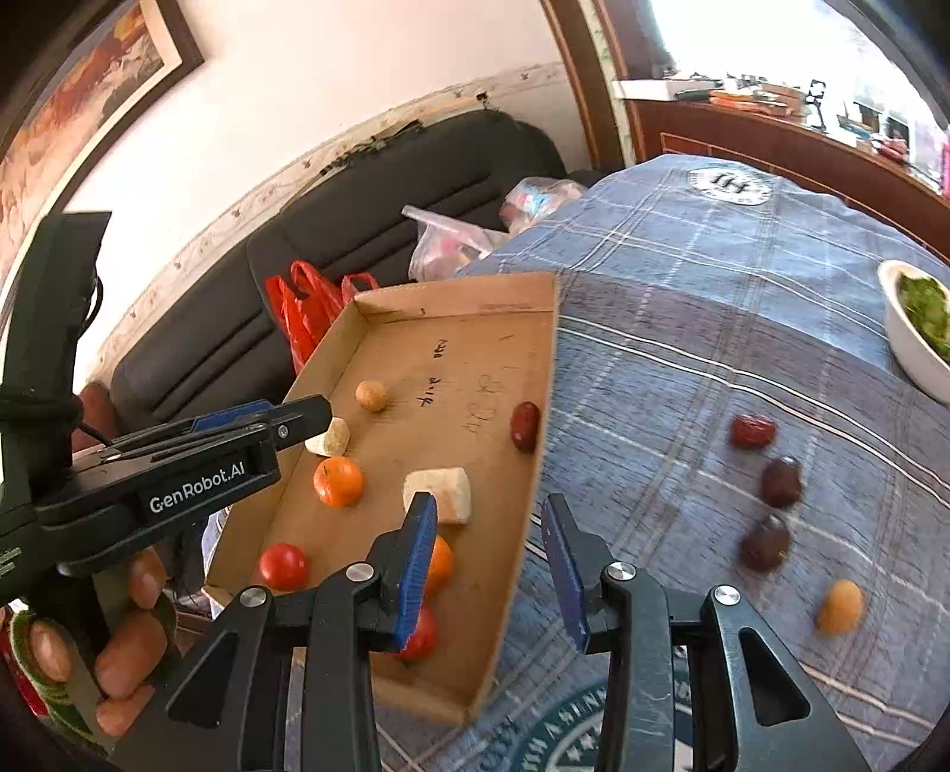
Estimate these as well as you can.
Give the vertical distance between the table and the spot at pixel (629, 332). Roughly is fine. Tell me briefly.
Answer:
It's 0 inches up.
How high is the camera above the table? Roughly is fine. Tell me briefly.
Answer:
It's 8 inches up.
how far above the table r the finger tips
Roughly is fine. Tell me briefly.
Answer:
The drop is 3 inches.
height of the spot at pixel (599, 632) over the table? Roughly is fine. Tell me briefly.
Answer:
It's 4 inches up.
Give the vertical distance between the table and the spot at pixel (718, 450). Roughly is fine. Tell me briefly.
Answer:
Its height is 0 inches.
